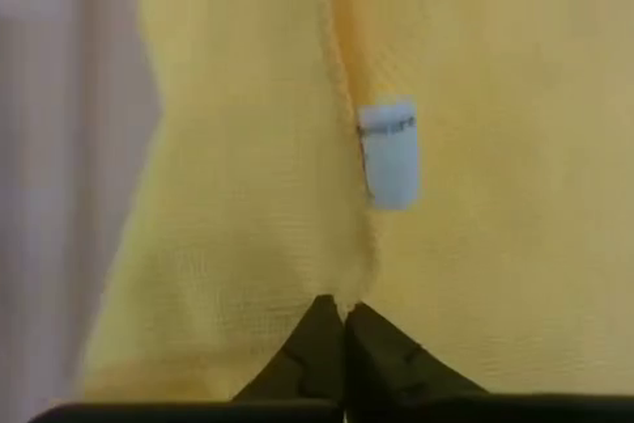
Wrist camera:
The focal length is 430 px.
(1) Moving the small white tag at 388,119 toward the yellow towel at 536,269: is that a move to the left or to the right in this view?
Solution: right
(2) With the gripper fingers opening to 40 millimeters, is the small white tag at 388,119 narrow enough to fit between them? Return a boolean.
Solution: True
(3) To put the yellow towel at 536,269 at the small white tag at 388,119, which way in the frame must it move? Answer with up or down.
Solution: up
